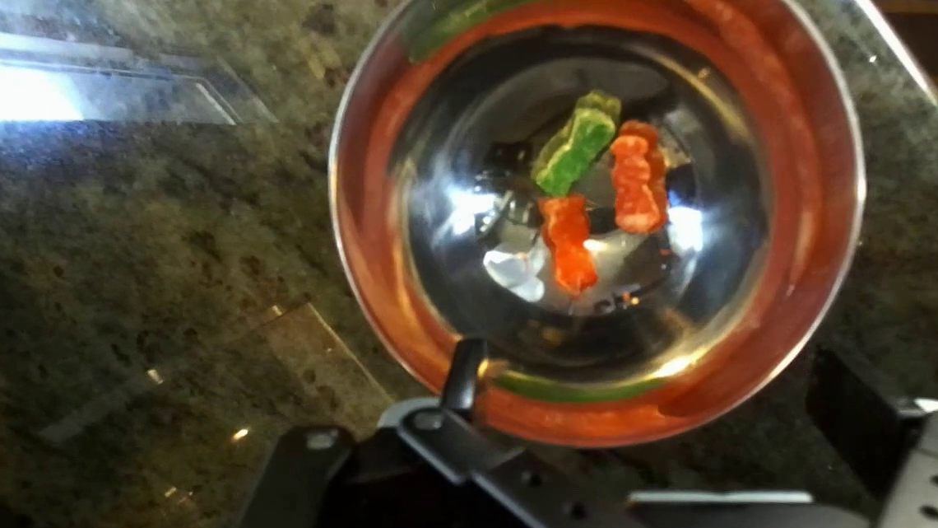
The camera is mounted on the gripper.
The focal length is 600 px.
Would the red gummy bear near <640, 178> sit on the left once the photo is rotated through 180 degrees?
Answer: yes
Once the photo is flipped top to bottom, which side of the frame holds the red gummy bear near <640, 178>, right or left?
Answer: right
